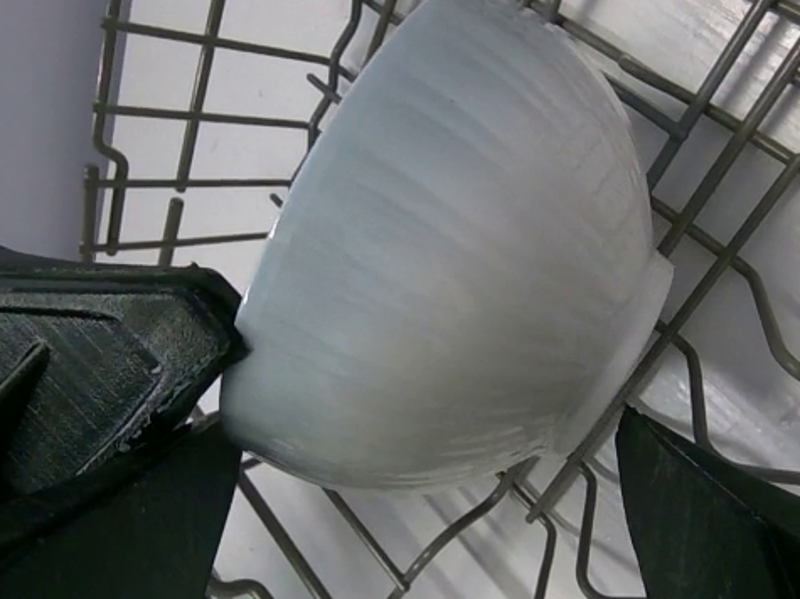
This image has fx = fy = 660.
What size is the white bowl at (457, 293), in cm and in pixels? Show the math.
True size ≈ 9.1 cm
Edge pixels: (339, 487), (585, 63)
Size in pixels = √((585 - 339)² + (487 - 63)²) = 490 px
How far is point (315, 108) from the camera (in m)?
0.276
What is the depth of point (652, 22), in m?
0.190
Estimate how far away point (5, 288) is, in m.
0.116
